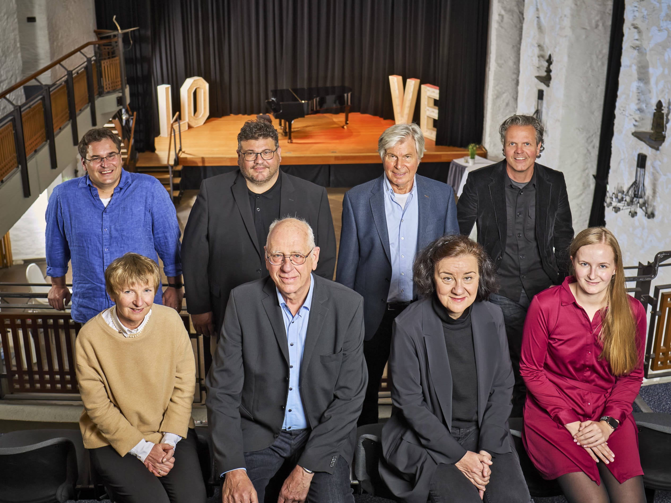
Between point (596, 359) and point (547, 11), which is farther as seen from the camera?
point (547, 11)

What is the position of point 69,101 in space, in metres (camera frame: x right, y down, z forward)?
(-3.11, -1.75, 7.62)

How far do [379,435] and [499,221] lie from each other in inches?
43.1

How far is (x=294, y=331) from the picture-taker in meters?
2.26

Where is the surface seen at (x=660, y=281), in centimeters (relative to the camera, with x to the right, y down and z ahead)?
(239, 22, 479)

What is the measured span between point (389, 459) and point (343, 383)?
12.4 inches

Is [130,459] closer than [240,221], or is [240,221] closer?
[130,459]

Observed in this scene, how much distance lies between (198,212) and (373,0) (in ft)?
34.6

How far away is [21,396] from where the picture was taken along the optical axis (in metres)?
3.53

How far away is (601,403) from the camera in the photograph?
8.02 feet

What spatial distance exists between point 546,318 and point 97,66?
824 cm

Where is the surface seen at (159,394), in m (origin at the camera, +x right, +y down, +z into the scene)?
(-0.63, 0.51, 2.34)

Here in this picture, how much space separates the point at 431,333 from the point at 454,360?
0.43ft

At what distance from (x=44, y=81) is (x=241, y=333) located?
308 inches

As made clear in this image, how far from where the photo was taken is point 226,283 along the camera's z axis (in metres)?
2.79

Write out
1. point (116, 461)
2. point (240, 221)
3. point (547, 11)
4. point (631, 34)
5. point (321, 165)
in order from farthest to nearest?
point (321, 165), point (547, 11), point (631, 34), point (240, 221), point (116, 461)

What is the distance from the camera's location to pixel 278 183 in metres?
2.79

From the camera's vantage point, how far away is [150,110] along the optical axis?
11.1 metres

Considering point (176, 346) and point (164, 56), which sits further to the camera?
point (164, 56)

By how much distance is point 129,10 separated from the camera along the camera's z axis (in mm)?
10773

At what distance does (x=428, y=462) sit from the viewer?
2.22 meters

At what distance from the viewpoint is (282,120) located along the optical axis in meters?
12.1

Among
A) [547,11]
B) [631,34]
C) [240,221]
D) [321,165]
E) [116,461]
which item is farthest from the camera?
[321,165]
